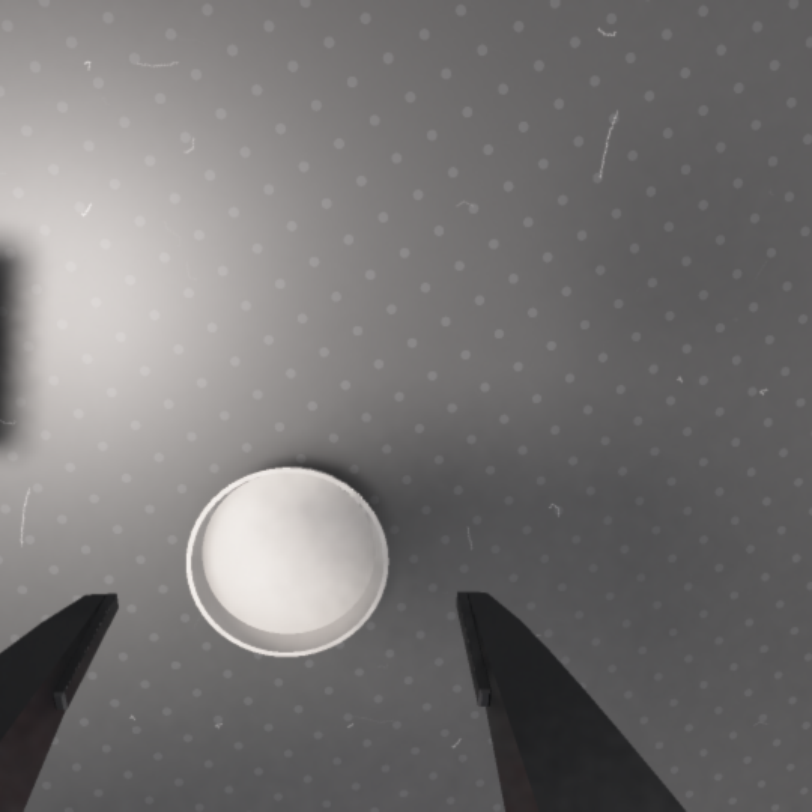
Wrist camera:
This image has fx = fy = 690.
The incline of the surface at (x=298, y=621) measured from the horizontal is 0°.
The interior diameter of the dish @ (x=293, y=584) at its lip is 0.07 metres.
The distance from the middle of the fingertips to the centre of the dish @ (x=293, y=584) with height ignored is 0.03 metres.
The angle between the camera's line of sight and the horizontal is 77°.
